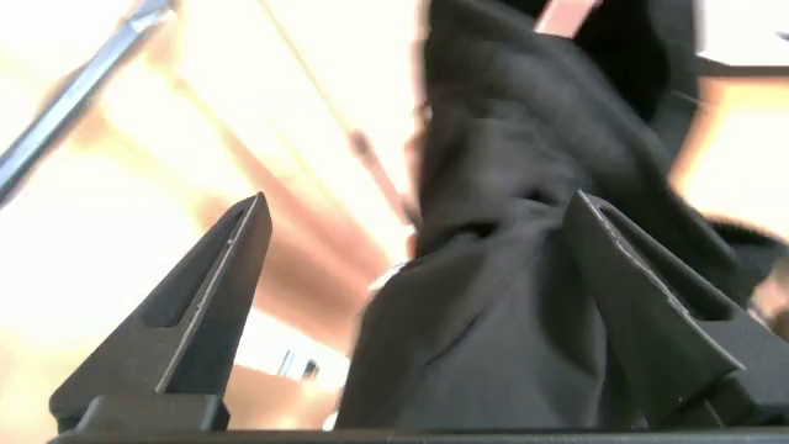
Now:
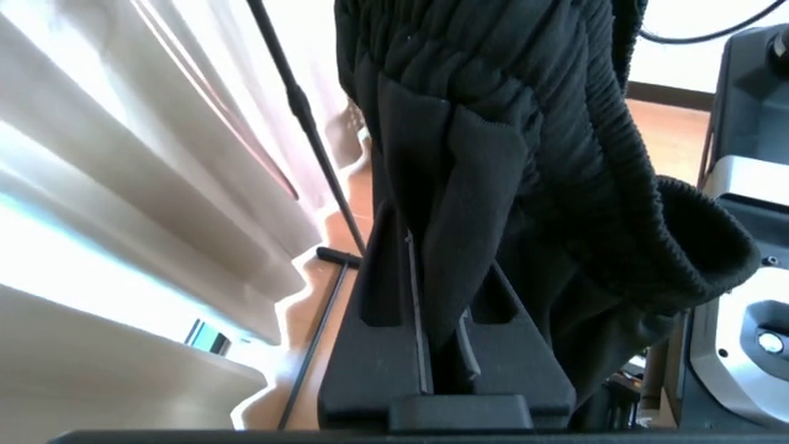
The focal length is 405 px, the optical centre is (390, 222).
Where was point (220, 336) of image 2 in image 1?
[307, 363]
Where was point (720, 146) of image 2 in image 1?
out of view
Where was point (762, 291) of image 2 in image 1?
out of view
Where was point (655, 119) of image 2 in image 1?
[751, 95]
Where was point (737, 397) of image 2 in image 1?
out of view
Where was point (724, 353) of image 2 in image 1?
out of view
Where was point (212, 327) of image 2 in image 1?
[299, 357]
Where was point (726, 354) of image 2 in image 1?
out of view
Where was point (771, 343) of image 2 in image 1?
out of view
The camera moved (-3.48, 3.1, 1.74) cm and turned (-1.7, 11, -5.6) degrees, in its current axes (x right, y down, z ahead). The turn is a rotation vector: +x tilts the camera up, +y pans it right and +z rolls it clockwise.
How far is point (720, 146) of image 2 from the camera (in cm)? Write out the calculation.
In image 1: out of view, so can't triangulate
Depth by eye ≈ 44.2 cm
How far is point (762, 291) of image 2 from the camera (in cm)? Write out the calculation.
In image 1: out of view, so can't triangulate
Depth by eye ≈ 36.6 cm
